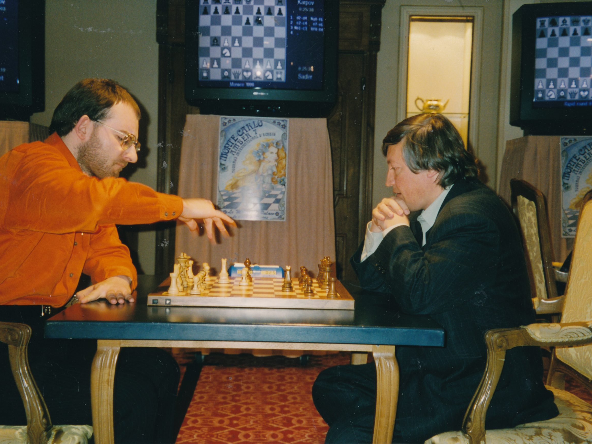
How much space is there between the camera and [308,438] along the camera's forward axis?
214 centimetres

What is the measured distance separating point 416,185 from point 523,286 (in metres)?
0.47

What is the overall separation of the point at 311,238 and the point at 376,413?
2.09 m

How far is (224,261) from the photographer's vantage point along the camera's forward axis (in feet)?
5.43

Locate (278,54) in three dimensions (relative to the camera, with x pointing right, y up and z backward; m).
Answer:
(-0.13, 1.20, -3.15)

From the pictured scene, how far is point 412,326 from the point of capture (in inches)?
45.7

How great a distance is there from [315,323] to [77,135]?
1.18m

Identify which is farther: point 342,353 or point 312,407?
point 342,353

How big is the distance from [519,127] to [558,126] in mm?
310

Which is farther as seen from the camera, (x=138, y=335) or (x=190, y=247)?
(x=190, y=247)

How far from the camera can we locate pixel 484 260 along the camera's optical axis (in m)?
1.26

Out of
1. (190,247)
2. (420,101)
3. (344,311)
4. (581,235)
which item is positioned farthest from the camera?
(420,101)

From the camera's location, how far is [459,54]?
4006mm

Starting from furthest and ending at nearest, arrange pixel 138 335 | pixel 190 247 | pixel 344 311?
pixel 190 247 > pixel 344 311 > pixel 138 335

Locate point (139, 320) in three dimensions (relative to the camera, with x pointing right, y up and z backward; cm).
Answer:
(-40, -25, -113)

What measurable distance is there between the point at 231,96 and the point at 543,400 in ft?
8.63

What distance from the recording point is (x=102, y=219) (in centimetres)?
136

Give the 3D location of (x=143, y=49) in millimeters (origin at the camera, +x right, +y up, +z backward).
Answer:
(-1290, 1457, -3701)

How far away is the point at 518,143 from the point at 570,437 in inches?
109

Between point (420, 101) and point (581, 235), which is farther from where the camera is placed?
point (420, 101)

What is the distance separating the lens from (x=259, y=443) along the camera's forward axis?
80.6 inches

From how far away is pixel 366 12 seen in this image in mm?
3685

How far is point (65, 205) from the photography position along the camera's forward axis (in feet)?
4.31
